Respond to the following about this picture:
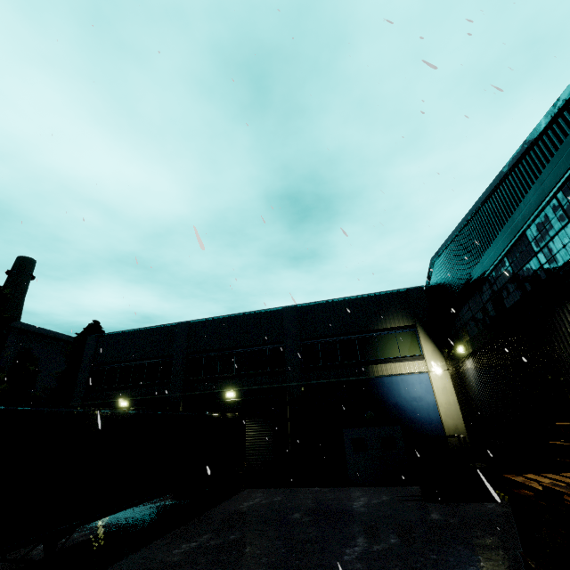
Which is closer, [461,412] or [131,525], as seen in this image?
[131,525]

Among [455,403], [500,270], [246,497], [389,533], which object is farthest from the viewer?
[455,403]

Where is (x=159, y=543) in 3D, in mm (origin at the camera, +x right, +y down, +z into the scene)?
(-3735, 7723, 8508)

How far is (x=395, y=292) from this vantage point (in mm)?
17953

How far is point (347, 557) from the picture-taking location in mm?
6953

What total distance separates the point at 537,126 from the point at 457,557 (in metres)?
9.96

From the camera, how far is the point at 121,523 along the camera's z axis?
1071cm

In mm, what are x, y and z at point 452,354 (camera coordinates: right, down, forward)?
(8781, 3657, 14906)

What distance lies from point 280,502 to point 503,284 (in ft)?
40.0

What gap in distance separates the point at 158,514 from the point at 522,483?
12.9 metres

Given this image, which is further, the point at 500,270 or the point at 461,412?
the point at 461,412

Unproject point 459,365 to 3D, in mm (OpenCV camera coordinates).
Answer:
(8696, 4026, 14234)

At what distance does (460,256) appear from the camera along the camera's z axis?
11945 millimetres

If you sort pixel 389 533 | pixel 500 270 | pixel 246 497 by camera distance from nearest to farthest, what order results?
pixel 389 533 < pixel 500 270 < pixel 246 497

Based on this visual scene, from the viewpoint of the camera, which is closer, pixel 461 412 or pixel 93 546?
pixel 93 546

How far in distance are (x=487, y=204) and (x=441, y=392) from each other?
1018 cm

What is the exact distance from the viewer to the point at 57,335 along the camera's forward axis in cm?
3850

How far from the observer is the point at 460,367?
1416 cm

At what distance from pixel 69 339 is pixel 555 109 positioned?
5081 cm

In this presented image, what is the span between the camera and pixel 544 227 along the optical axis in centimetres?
703

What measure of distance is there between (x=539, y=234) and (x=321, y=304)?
12585 mm

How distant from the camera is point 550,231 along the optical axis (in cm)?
684

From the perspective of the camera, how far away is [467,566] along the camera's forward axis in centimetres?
618
